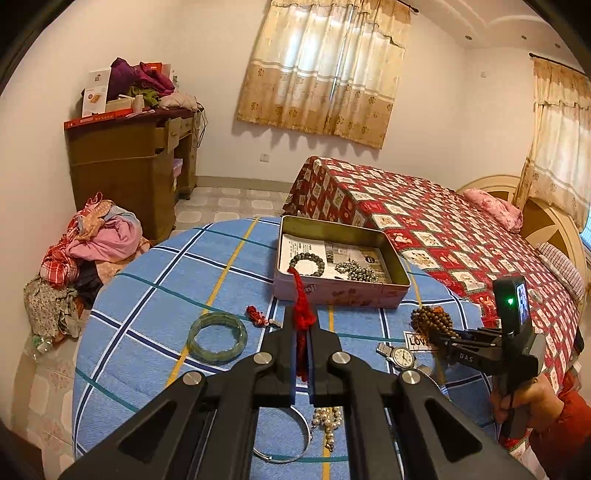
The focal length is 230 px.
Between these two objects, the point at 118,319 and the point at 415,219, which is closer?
the point at 118,319

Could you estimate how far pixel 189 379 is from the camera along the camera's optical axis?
0.061m

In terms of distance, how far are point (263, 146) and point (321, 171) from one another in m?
1.148

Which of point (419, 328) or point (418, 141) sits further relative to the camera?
point (418, 141)

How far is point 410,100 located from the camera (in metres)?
1.836

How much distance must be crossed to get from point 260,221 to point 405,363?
358mm

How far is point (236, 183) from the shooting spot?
215.3 cm

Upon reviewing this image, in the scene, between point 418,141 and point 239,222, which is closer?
point 239,222

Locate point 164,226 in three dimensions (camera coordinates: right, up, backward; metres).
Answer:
(-0.783, 0.166, -1.168)

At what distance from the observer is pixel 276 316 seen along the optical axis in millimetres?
280

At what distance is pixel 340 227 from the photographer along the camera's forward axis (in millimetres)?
412

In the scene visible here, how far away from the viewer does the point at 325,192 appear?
107.1 centimetres

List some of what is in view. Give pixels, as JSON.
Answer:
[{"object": "red tassel", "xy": [301, 295]}]

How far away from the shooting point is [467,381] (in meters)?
0.212

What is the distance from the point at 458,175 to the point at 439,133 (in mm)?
573

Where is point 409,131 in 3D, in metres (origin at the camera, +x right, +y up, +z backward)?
(1.247, 1.387, -2.059)

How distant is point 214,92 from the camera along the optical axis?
5.102 feet

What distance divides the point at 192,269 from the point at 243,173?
2.043 metres
